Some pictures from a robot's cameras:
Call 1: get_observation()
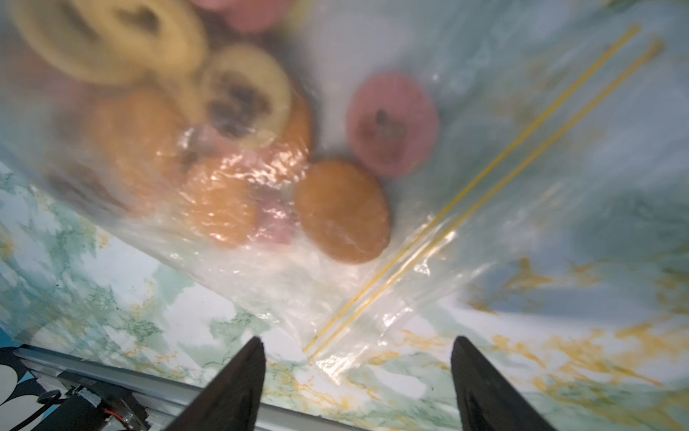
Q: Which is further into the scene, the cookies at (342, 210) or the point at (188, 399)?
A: The point at (188, 399)
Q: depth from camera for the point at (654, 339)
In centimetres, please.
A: About 8.6 cm
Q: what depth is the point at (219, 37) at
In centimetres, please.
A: About 8.0 cm
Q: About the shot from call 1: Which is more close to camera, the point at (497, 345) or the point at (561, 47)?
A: The point at (561, 47)
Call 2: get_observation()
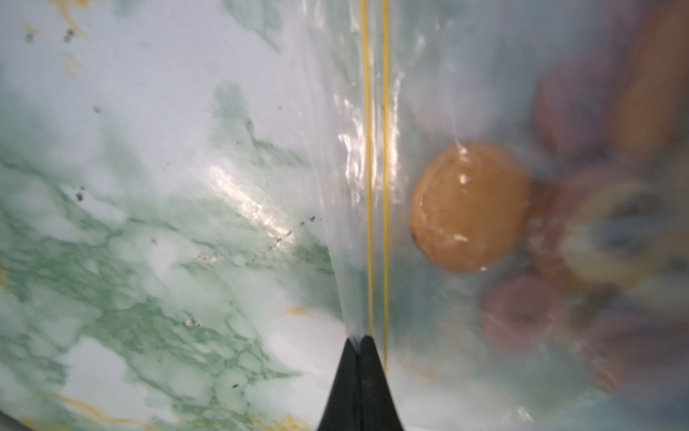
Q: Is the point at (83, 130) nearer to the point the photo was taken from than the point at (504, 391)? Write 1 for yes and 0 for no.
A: 1
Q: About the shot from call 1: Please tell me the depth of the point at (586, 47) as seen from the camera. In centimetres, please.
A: About 6.2 cm
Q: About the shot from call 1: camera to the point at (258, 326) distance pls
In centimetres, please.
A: About 16.4 cm
